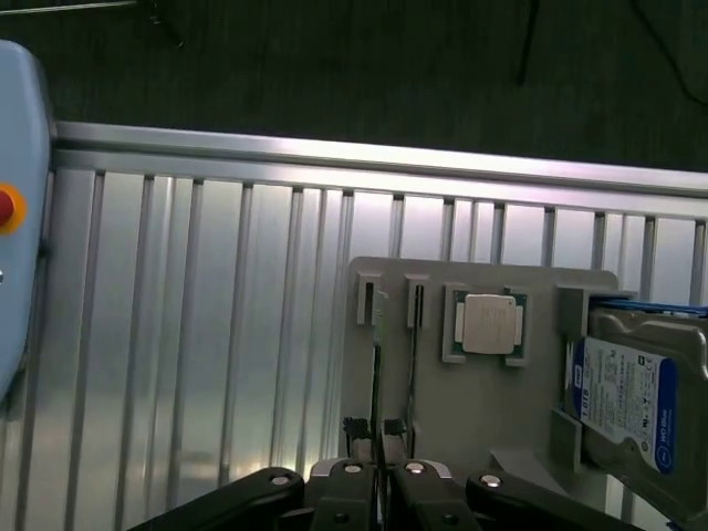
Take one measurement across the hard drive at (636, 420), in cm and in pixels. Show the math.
True size ≈ 10.0 cm
Opposite edges: (636, 311), (636, 492)
Size in pixels = 492 - 311 = 181 px
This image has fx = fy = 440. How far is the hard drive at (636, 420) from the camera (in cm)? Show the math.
Distance = focal length * true size / size in pixels = 440 * 10.0 / 181 = 24.3 cm
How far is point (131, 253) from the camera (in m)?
0.34
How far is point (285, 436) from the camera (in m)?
0.34
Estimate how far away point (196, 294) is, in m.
0.34
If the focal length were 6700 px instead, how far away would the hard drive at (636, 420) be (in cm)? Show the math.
Distance = focal length * true size / size in pixels = 6700 * 10.0 / 181 = 370.2 cm
